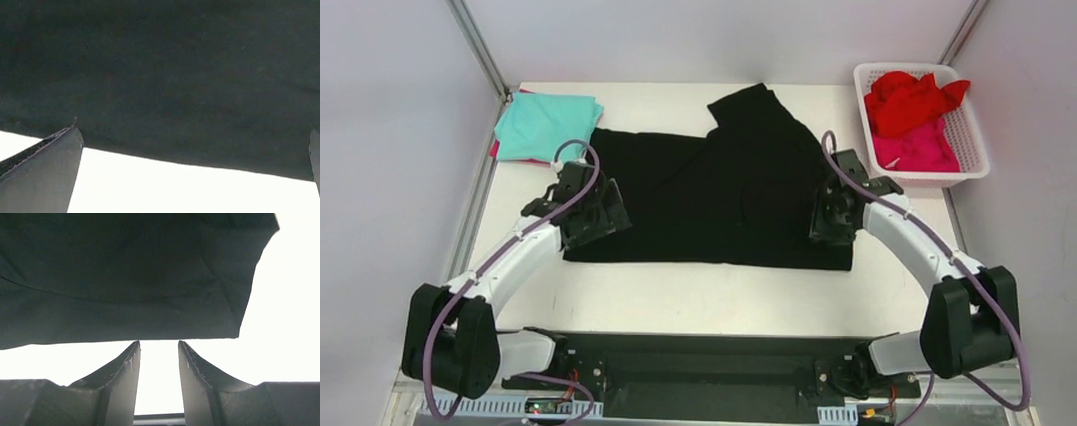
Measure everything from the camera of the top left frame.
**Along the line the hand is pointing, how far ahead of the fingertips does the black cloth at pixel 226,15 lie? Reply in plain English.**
The along-axis distance from the fingertips to the black cloth at pixel 226,15 works out to 0.076 metres.

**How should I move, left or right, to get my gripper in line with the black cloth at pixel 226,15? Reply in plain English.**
Relative to my fingers, the black cloth at pixel 226,15 is on my right.

